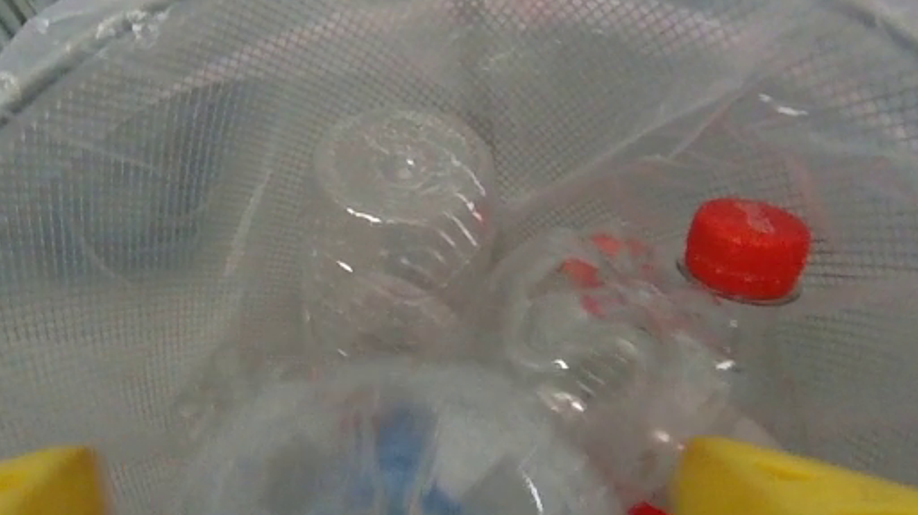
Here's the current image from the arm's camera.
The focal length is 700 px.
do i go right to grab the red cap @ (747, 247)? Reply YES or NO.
YES
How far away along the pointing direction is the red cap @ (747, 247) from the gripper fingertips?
It's 76 millimetres.
